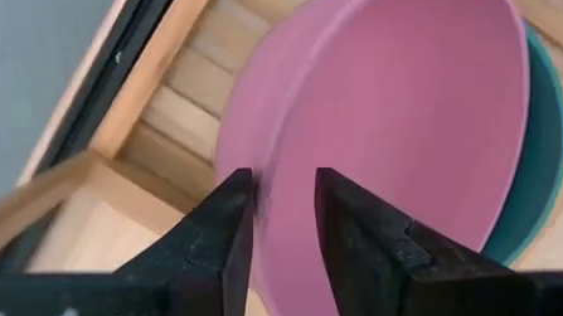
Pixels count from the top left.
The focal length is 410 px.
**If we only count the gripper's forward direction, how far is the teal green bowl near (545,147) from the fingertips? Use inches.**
2.9 in.

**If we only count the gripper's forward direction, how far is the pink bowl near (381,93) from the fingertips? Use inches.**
3.2 in.

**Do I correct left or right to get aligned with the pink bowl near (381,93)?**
Right.

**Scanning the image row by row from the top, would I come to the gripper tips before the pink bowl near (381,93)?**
No.

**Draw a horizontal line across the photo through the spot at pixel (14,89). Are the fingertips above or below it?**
Below.

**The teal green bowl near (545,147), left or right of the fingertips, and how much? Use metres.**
Right: 0.122 m.

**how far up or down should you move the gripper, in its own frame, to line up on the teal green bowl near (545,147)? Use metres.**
Down: 0.022 m.

